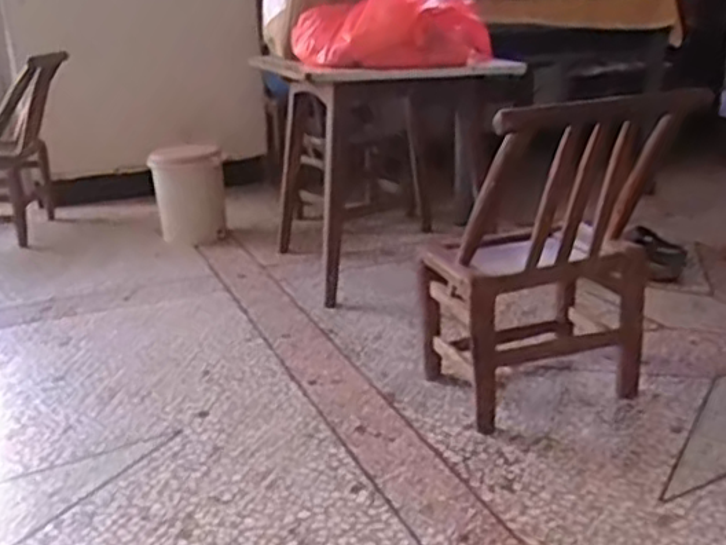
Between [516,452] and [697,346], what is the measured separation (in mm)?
643

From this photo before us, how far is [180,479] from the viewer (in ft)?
4.757

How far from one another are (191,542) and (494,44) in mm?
1667

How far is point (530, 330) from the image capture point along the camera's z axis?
1732mm

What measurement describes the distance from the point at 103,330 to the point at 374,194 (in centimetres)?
114.3

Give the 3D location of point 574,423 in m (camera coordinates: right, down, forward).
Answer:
(0.418, 0.298, 1.549)

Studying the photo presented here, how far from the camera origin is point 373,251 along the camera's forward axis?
266.6 cm

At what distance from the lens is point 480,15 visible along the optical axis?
2.163 m

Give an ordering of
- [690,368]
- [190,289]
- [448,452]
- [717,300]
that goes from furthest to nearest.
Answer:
[190,289] → [717,300] → [690,368] → [448,452]

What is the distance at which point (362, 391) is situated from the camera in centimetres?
172.7

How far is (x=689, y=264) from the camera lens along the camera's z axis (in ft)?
7.369

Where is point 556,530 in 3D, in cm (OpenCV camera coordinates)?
(30.6, 40.8, 124.5)

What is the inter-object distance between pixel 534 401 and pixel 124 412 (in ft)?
2.802

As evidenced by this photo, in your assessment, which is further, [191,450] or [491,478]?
[191,450]

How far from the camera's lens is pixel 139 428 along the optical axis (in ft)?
5.390

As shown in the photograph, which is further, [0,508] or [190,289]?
[190,289]

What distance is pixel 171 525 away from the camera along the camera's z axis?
133.0cm

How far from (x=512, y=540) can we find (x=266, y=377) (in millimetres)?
751

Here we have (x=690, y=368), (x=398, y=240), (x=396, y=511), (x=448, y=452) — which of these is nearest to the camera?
(x=396, y=511)

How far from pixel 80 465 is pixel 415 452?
61.9 centimetres

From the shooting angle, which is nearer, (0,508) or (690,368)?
(0,508)

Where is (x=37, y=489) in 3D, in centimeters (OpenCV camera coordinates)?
(-56.7, 37.9, 145.2)

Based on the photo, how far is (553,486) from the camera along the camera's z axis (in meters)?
1.355
